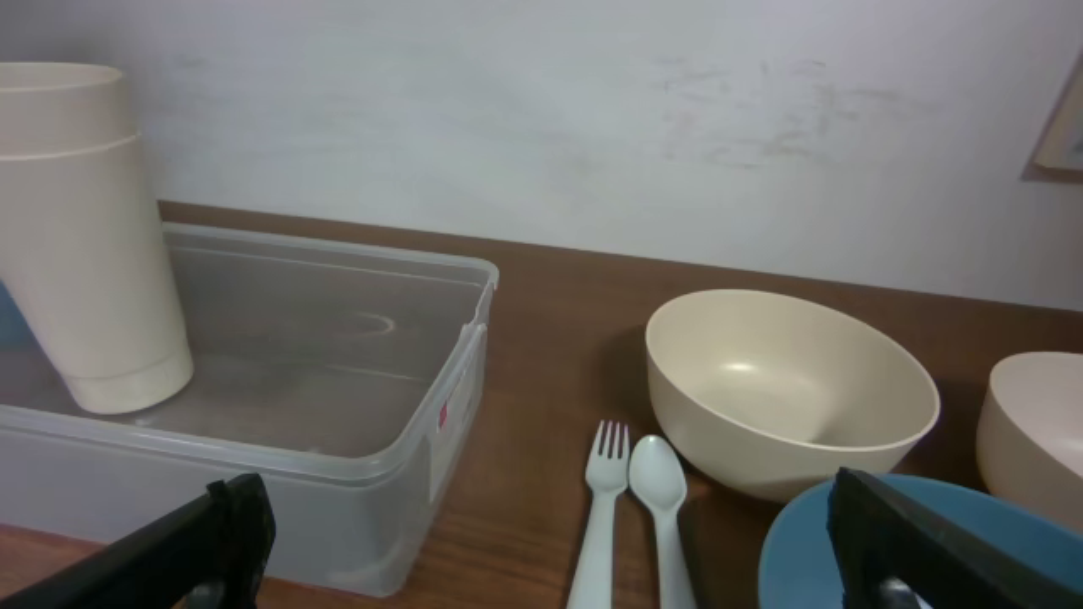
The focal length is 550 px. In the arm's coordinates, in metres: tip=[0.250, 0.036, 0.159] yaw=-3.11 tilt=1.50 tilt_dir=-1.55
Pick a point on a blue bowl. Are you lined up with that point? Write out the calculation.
Blue bowl: at (799, 572)
Spot straight below the gripper: below the picture
Gap right in the picture ≈ 0.116 m
Gap up in the picture ≈ 0.079 m
Picture right, in the arm's axes = (cos(yaw), sin(yaw)) = (cos(-3.11), sin(-3.11)) = (-1.000, -0.032)
Picture up, in the arm's axes = (-sin(yaw), cos(yaw)) = (0.032, -1.000)
Move = gap right × picture right + gap up × picture up = 0.116 × (-1.000, -0.032) + 0.079 × (0.032, -1.000) = (-0.113, -0.083) m
Target = tip + move = (0.250, 0.036) + (-0.113, -0.083) = (0.137, -0.047) m
Distance to move = √((-0.113)² + (-0.083)²) = 0.140 m
Lined up (within 0.02 m)? 0.140 ≥ 0.02, so no
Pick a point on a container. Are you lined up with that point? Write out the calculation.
Container: at (329, 398)
Spot straight below the gripper: below the picture
Gap right in the picture ≈ -0.138 m
Gap up in the picture ≈ 0.236 m
Picture right, in the arm's axes = (cos(yaw), sin(yaw)) = (cos(-3.11), sin(-3.11)) = (-1.000, -0.032)
Picture up, in the arm's axes = (-sin(yaw), cos(yaw)) = (0.032, -1.000)
Move = gap right × picture right + gap up × picture up = -0.138 × (-1.000, -0.032) + 0.236 × (0.032, -1.000) = (0.146, -0.232) m
Target = tip + move = (0.250, 0.036) + (0.146, -0.232) = (0.396, -0.196) m
Distance to move = √(0.146² + (-0.232)²) = 0.274 m
Lined up (within 0.02 m)? 0.274 ≥ 0.02, so no
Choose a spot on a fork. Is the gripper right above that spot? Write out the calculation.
Fork: at (606, 464)
Spot straight below the gripper: below the picture
Gap right in the picture ≈ 0.050 m
Gap up in the picture ≈ 0.177 m
Picture right, in the arm's axes = (cos(yaw), sin(yaw)) = (cos(-3.11), sin(-3.11)) = (-1.000, -0.032)
Picture up, in the arm's axes = (-sin(yaw), cos(yaw)) = (0.032, -1.000)
Move = gap right × picture right + gap up × picture up = 0.050 × (-1.000, -0.032) + 0.177 × (0.032, -1.000) = (-0.044, -0.179) m
Target = tip + move = (0.250, 0.036) + (-0.044, -0.179) = (0.206, -0.143) m
Distance to move = √((-0.044)² + (-0.179)²) = 0.184 m
Lined up (within 0.02 m)? 0.184 ≥ 0.02, so no
